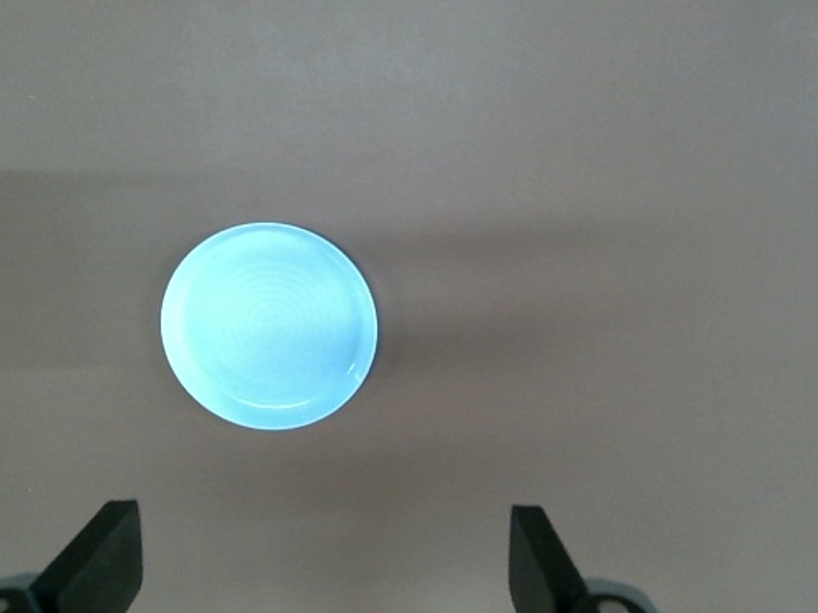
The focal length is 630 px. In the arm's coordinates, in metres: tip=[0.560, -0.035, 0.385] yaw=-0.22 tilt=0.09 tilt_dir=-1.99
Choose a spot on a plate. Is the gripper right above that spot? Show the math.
Plate: at (269, 313)
Spot straight below the gripper: (364, 268)
Error right in the picture ≈ -0.084 m
Error up in the picture ≈ -0.038 m
Picture right, in the arm's axes = (cos(yaw), sin(yaw)) = (cos(-0.22), sin(-0.22)) = (0.976, -0.218)
Picture up, in the arm's axes = (-sin(yaw), cos(yaw)) = (0.218, 0.976)
Move = error right × picture right + error up × picture up = -0.084 × (0.976, -0.218) + (-0.038) × (0.218, 0.976) = (-0.090, -0.019) m
New position = tip + move = (0.560, -0.035) + (-0.090, -0.019) = (0.470, -0.054) m
Distance to move = √((-0.090)² + (-0.019)²) = 0.092 m
Lined up (within 0.02 m)? 0.092 ≥ 0.02, so no
